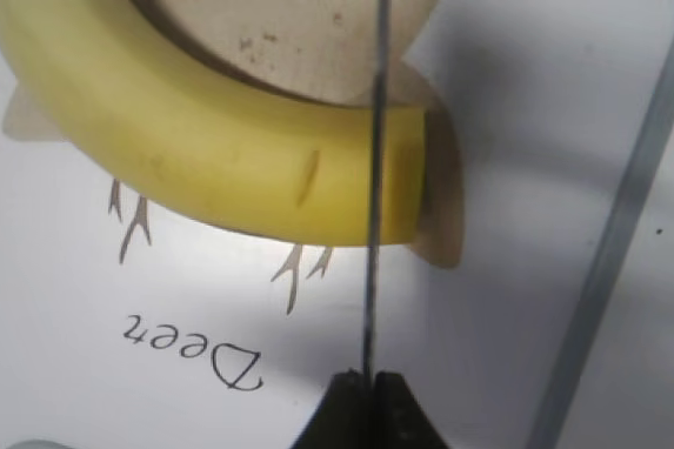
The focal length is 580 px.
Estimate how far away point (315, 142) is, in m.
0.133
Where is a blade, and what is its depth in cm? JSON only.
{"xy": [371, 353], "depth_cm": 17.1}
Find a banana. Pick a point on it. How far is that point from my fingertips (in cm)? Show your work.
Where the fingertips would meet: at (368, 420), depth ≈ 12.0 cm
Banana: at (240, 158), depth ≈ 13.5 cm
Ahead = object depth - fingertip depth = 13.5 - 12.0 = 1.5 cm
Right of the fingertips ≈ -2.9 cm
Down from the fingertips ≈ -5.7 cm
Total distance = √(ahead² + right² + down²) = √(1.5² + (-2.9)² + (-5.7)²) = 6.6 cm
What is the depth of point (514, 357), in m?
0.171
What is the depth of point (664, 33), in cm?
15.4
